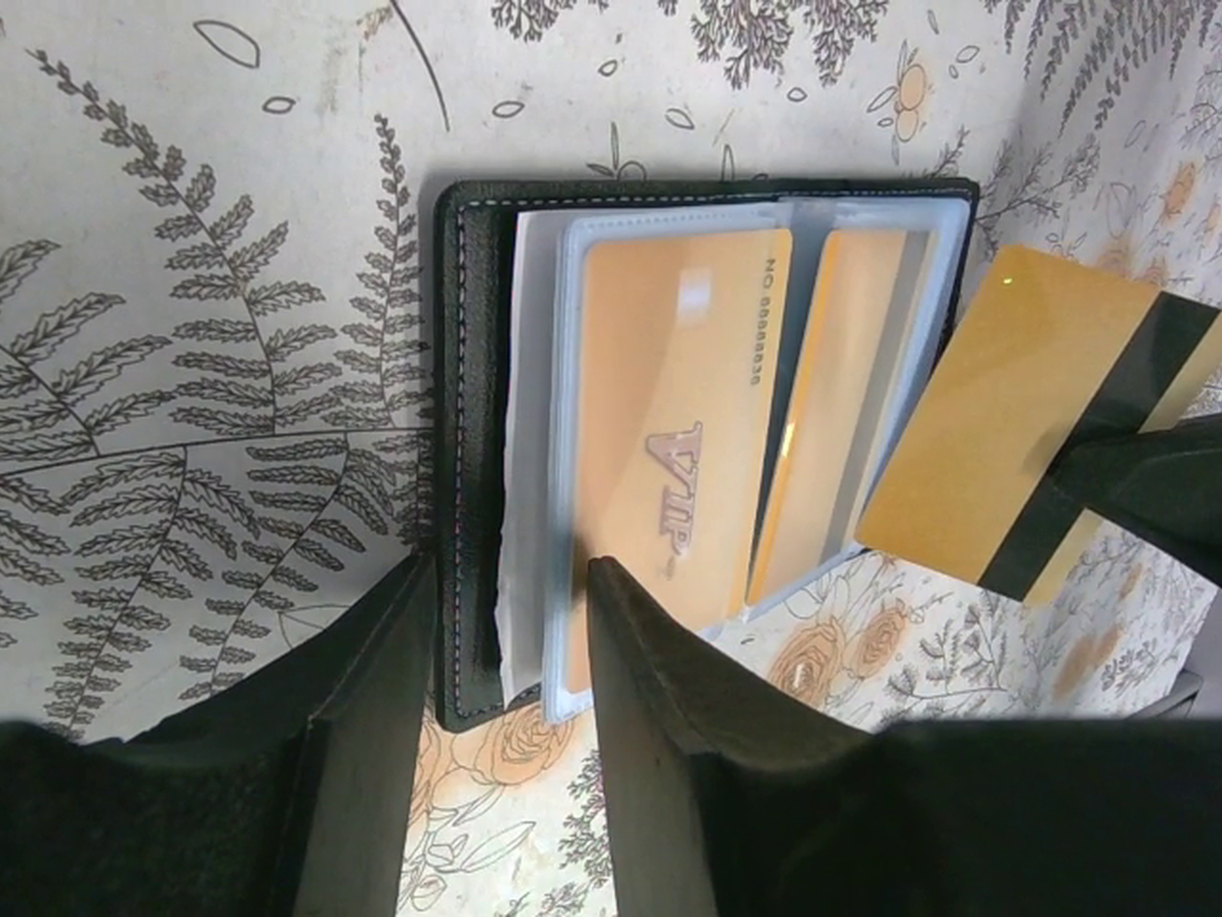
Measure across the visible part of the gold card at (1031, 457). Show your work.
Physical size ≈ 8.4 cm
Opposite edges: (968, 580), (1125, 279)
Size in the image = √((1125 − 968)² + (580 − 279)²) = 339 px
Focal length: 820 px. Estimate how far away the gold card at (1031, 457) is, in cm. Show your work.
Distance from the camera = focal length × physical size ÷ size in the image = 820 × 8.4 ÷ 339 = 20.3 cm
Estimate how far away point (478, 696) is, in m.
0.160
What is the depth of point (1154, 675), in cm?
52.5
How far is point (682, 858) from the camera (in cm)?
6.8
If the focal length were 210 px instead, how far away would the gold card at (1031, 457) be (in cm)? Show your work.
Distance from the camera = focal length × physical size ÷ size in the image = 210 × 8.4 ÷ 339 = 5.2 cm
